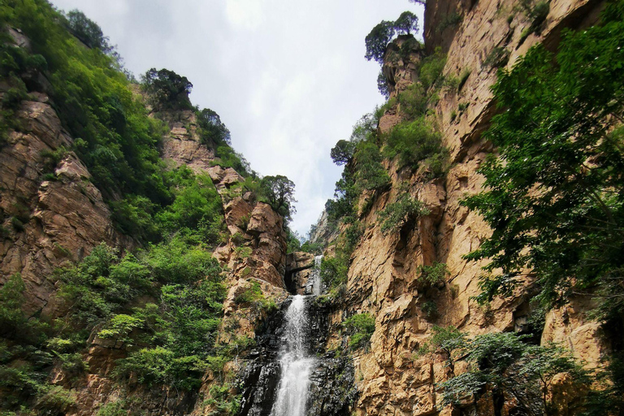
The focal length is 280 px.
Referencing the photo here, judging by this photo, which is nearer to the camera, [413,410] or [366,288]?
[413,410]

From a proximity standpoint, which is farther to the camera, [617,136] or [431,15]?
[431,15]

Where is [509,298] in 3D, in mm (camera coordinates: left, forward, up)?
(-6474, 9219, -2976)

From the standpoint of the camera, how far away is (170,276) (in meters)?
20.2

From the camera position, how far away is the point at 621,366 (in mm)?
4918

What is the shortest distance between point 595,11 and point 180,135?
41561 millimetres

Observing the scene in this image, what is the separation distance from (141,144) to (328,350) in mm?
30404

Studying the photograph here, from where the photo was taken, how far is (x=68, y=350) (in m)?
13.9

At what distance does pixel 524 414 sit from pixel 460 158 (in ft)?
36.4

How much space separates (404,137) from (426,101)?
5.89 m

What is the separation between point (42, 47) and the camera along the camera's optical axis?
21016 millimetres

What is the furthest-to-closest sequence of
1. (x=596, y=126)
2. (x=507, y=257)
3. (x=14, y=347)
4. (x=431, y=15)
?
(x=431, y=15), (x=14, y=347), (x=507, y=257), (x=596, y=126)

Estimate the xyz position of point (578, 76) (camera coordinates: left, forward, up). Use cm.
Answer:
(-434, 456, 213)

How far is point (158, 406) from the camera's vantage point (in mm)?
14500

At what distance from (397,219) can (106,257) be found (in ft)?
57.2

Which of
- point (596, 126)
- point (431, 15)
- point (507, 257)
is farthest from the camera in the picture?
point (431, 15)

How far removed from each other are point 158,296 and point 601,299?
21215 mm

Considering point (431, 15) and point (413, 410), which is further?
point (431, 15)

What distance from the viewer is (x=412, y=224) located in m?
15.0

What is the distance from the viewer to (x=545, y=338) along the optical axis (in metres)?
7.35

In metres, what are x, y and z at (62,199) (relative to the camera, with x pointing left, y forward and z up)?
(15.32, 17.20, 0.52)

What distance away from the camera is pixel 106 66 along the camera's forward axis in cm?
3566

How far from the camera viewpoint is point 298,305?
2095 centimetres
